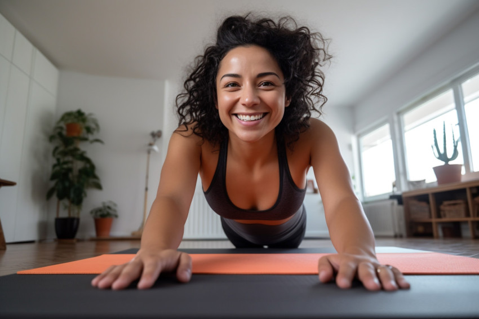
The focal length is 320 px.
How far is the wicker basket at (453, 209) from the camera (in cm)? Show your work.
Endpoints: (439, 208), (466, 208)
Actual span ≈ 30.2 cm
Span in pixels = 466 − 439 = 27 px
Distance = focal length × actual span / span in pixels = 320 × 30.2 / 27 = 357.9 cm
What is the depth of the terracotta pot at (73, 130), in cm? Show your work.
Endpoints: (65, 129), (82, 129)
Actual span ≈ 23.4 cm
Span in pixels = 82 − 65 = 17 px
Distance = focal length × actual span / span in pixels = 320 × 23.4 / 17 = 440.5 cm
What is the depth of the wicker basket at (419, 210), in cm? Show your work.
Endpoints: (408, 209), (429, 209)
Actual span ≈ 27.9 cm
Span in pixels = 429 − 408 = 21 px
Distance = focal length × actual span / span in pixels = 320 × 27.9 / 21 = 425.1 cm
